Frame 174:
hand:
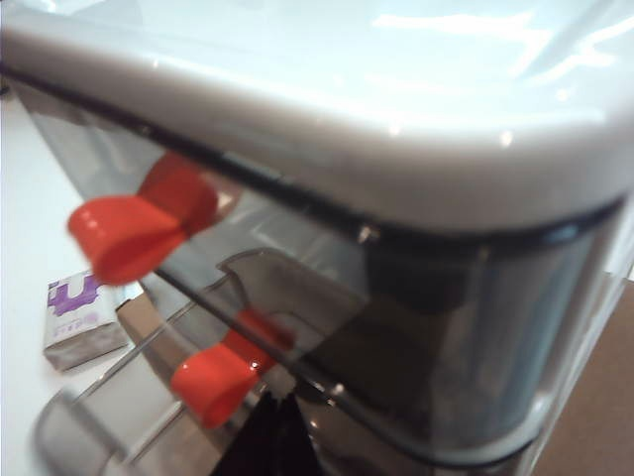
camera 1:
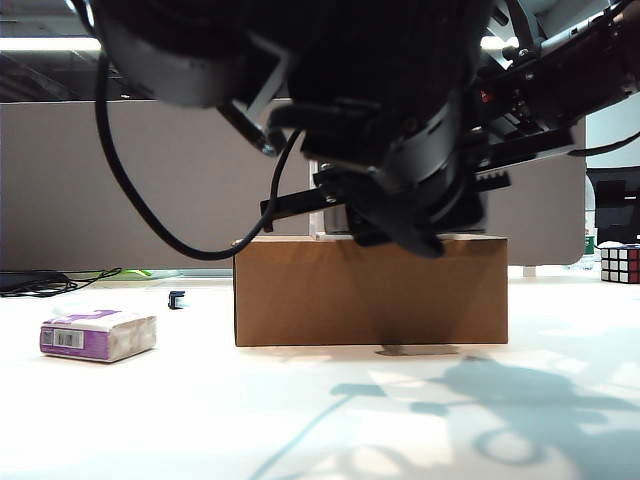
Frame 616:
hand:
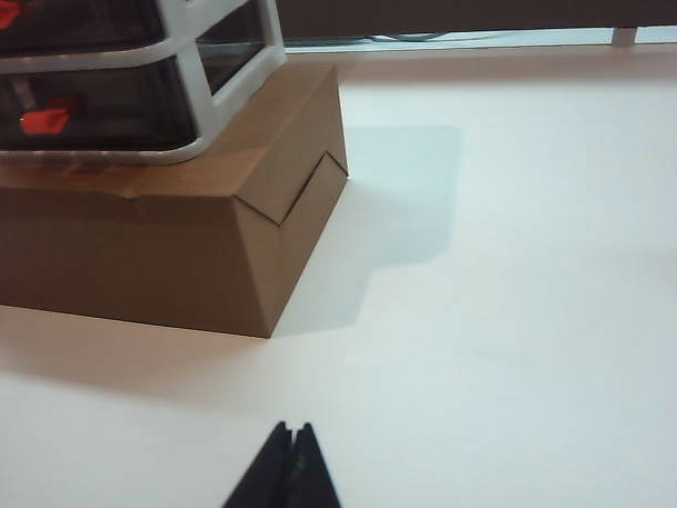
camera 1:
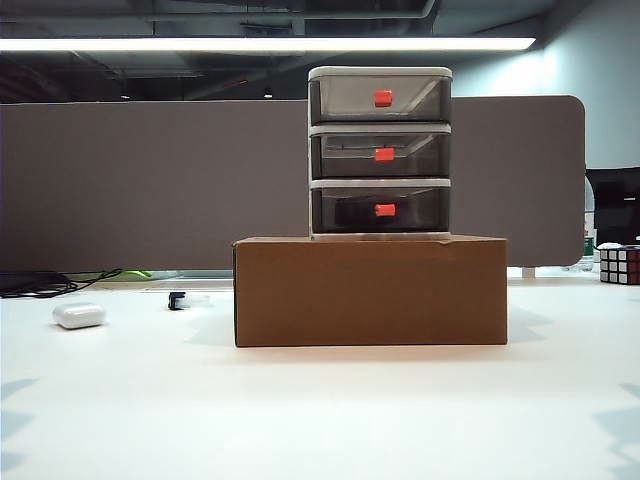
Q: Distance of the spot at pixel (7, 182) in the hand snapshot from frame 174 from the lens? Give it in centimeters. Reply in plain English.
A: The image puts the spot at pixel (7, 182) in the hand snapshot from frame 174 at a depth of 56.9 centimetres.
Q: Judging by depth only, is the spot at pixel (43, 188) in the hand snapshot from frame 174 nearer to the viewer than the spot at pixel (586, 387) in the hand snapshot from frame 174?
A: no
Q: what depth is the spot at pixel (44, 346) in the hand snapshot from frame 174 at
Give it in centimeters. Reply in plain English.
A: The image puts the spot at pixel (44, 346) in the hand snapshot from frame 174 at a depth of 31.7 centimetres.
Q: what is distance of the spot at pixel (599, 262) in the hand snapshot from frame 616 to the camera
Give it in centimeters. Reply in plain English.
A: The spot at pixel (599, 262) in the hand snapshot from frame 616 appears at a camera distance of 29.9 centimetres.
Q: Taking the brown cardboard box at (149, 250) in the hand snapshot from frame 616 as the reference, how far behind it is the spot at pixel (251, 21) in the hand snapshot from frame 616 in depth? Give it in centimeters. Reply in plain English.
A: The camera's distance to the spot at pixel (251, 21) in the hand snapshot from frame 616 is greater than its distance to the brown cardboard box at (149, 250) in the hand snapshot from frame 616 by 6.7 centimetres.
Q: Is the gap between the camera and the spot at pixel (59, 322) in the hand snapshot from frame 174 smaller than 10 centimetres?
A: no
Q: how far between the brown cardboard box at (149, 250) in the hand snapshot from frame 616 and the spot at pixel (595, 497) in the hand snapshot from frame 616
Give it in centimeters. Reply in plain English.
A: In the real scene, the brown cardboard box at (149, 250) in the hand snapshot from frame 616 and the spot at pixel (595, 497) in the hand snapshot from frame 616 are separated by 22.8 centimetres, point to point.
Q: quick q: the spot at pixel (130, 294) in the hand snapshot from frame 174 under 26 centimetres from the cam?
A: no
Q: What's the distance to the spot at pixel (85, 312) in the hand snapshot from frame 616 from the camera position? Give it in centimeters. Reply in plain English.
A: The spot at pixel (85, 312) in the hand snapshot from frame 616 is at a depth of 31.2 centimetres.
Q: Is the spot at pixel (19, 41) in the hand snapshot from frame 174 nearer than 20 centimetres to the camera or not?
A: yes
